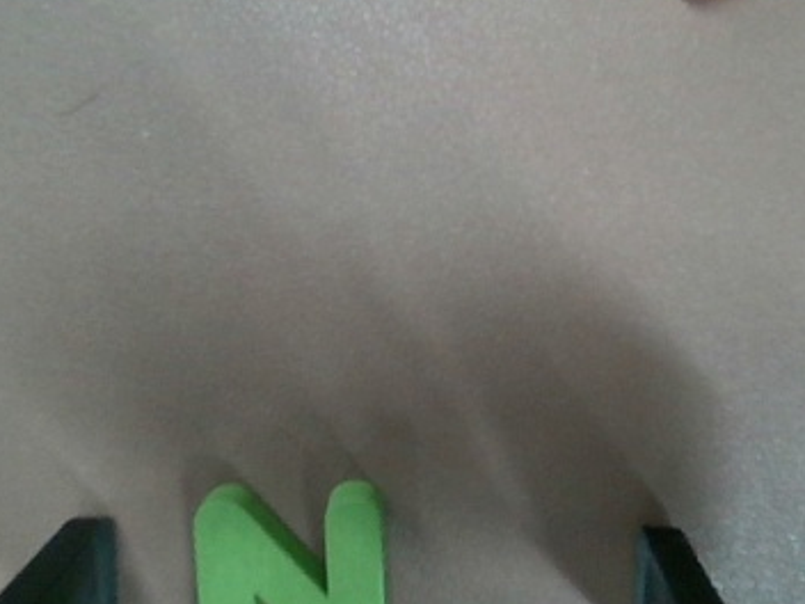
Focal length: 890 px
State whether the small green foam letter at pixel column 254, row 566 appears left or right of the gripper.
left
